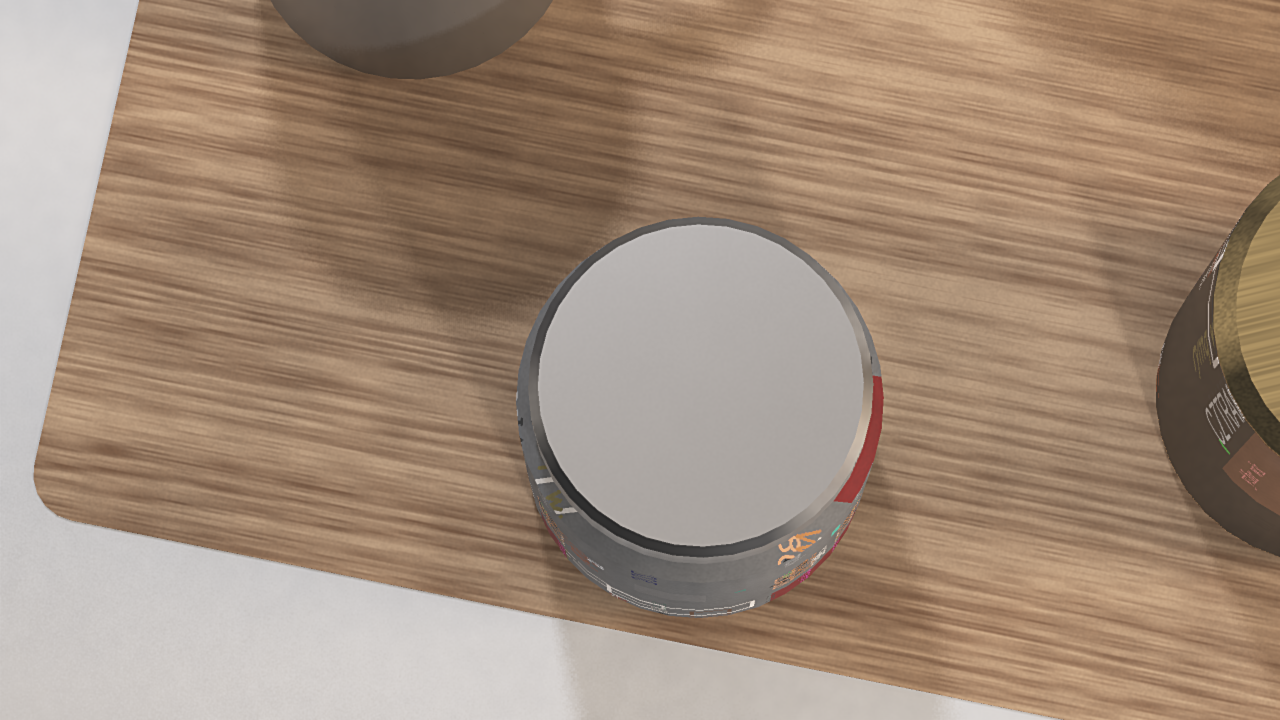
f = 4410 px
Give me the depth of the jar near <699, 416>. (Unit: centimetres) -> That's 87.7 cm.
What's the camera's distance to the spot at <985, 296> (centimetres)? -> The spot at <985, 296> sits about 97.6 cm away.
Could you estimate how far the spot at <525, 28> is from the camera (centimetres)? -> Somewhere near 98.1 cm.
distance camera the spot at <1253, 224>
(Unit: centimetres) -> Maybe 86.8 cm.
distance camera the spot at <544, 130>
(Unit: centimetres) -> Approximately 98.3 cm.
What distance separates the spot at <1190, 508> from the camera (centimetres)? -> Looks like 96.8 cm.
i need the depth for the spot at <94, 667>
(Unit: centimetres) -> Estimated at 96.4 cm.
